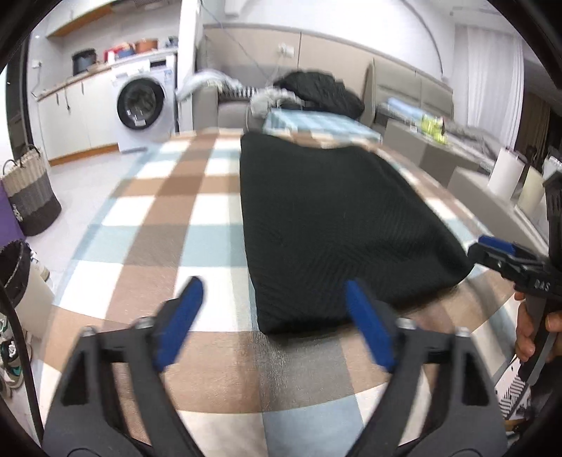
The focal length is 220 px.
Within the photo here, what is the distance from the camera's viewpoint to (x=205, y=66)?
1.528 metres

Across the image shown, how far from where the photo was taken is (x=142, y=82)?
1277 millimetres

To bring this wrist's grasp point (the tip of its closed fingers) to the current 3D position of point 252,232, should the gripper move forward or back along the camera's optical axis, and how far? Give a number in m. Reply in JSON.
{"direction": "forward", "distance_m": 0.064}

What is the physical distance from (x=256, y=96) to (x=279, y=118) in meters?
0.432

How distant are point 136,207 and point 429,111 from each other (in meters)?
4.398

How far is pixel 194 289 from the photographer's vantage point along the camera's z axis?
3.81 inches

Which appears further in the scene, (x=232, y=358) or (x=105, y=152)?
(x=105, y=152)

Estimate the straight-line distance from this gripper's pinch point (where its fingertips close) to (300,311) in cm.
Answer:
3.2

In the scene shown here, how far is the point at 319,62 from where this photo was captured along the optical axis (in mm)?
2164

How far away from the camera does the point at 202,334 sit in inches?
5.34

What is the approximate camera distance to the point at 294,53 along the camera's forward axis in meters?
2.029

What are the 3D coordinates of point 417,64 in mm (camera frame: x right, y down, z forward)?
(2400, -2676, 2323)

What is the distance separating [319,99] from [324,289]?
1856 millimetres

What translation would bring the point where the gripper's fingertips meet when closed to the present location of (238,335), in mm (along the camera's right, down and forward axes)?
(-26, 46, 9)

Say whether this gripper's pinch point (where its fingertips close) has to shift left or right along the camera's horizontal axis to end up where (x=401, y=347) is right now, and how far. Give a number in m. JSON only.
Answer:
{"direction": "right", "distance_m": 0.045}

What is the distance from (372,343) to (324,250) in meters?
0.118

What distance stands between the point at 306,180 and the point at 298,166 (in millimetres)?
42

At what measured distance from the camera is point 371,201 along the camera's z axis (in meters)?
0.249

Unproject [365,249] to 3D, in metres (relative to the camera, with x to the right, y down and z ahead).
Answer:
(0.085, 0.025, 0.190)

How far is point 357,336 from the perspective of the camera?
0.472ft

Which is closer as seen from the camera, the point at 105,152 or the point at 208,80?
the point at 208,80

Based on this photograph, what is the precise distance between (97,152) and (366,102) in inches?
134.67

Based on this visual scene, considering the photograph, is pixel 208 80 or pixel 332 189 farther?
pixel 208 80

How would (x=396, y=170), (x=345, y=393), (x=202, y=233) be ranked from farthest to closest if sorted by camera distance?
(x=396, y=170) → (x=202, y=233) → (x=345, y=393)

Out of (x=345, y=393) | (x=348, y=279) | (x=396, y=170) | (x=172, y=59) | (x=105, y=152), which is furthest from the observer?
(x=105, y=152)

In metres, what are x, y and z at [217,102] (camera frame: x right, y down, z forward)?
(-0.458, -0.946, 1.486)

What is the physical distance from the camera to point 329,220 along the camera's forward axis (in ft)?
0.712
